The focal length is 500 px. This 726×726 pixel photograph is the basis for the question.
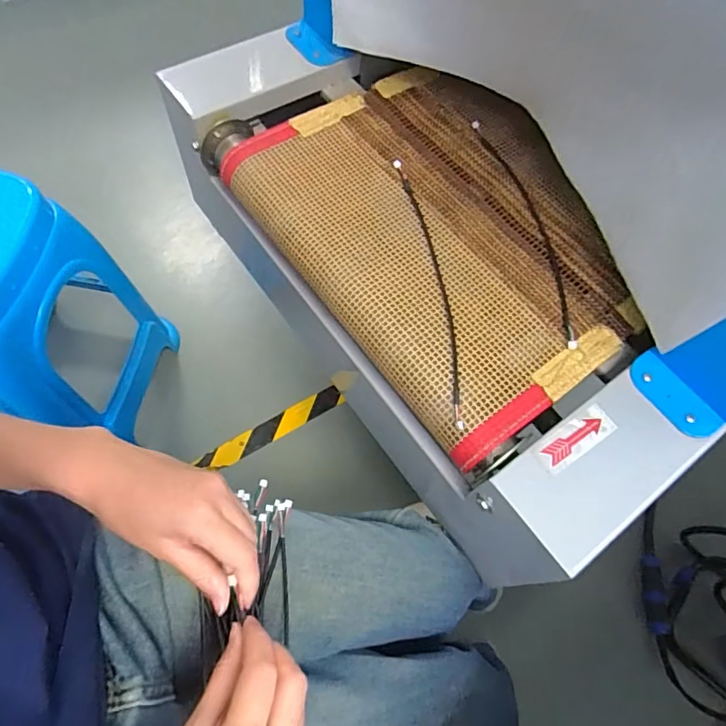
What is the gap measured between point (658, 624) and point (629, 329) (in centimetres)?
71.0

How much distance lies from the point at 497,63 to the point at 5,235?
0.635m

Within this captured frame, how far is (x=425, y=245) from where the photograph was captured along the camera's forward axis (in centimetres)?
48.2

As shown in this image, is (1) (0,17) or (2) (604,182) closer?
(2) (604,182)

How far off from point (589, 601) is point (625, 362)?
2.383 feet

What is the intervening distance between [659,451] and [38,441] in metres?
0.441

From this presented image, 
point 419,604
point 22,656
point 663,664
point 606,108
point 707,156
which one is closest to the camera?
point 22,656

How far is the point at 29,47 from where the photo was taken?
1.542m

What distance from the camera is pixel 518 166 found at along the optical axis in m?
0.543

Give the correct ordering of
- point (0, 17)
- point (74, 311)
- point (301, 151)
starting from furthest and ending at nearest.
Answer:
point (0, 17), point (74, 311), point (301, 151)

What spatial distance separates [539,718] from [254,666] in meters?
0.889

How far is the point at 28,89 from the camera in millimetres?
1572

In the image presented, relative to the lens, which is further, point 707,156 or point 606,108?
point 606,108

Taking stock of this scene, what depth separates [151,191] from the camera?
1.635 meters

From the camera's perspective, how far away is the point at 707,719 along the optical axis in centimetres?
81.8

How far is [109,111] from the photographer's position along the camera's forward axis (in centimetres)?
161.9

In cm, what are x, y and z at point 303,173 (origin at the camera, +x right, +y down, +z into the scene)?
(-6.1, -19.5, 51.5)

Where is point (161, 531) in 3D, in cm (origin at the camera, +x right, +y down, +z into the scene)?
(-11.5, 9.6, 28.6)

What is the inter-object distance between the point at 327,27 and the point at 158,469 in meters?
0.523

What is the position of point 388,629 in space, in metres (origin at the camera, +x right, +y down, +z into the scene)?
(0.023, 0.240, 0.452)

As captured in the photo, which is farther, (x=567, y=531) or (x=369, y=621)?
(x=369, y=621)

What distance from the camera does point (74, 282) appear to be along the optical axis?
1.004 m

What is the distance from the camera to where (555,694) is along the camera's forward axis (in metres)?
0.915
